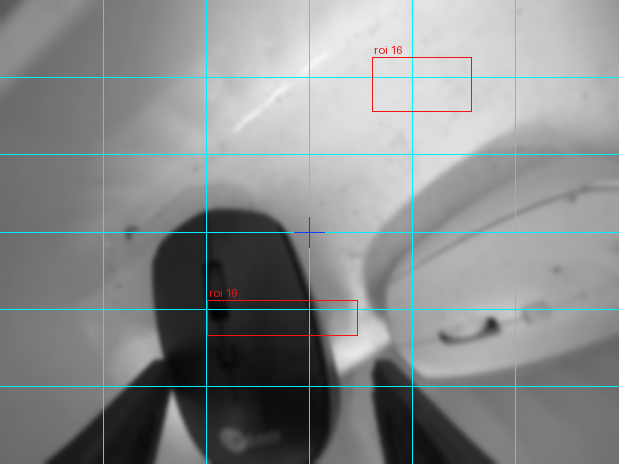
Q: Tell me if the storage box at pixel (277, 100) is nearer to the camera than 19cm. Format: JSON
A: {"value": true}
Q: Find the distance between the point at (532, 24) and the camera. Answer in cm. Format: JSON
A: {"value_cm": 9.7}
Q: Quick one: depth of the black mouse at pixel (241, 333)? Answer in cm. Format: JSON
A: {"value_cm": 8.5}
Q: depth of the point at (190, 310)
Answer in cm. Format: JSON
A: {"value_cm": 8.7}
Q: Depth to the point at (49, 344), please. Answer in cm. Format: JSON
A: {"value_cm": 9.6}
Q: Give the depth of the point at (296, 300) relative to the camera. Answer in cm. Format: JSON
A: {"value_cm": 8.5}
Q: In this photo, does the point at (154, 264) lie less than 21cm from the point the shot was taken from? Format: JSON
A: {"value": true}
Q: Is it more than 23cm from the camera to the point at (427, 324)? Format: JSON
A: {"value": false}
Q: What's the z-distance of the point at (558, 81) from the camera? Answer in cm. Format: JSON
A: {"value_cm": 10.2}
